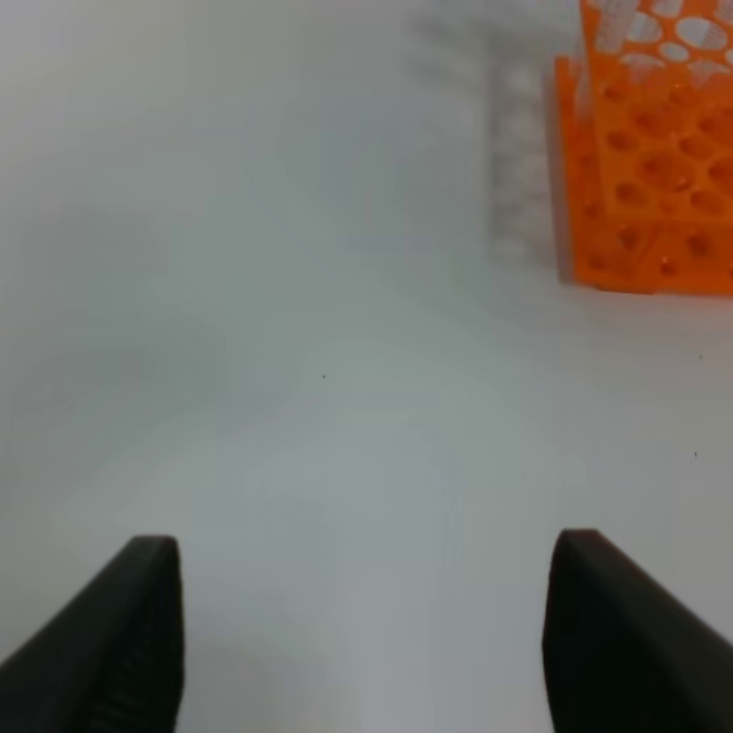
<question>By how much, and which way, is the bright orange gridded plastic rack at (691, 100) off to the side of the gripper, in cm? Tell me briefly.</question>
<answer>Probably 17.7 centimeters right.</answer>
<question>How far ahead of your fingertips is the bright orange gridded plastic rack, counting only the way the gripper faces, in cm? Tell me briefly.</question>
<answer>Approx. 39.1 centimeters.</answer>
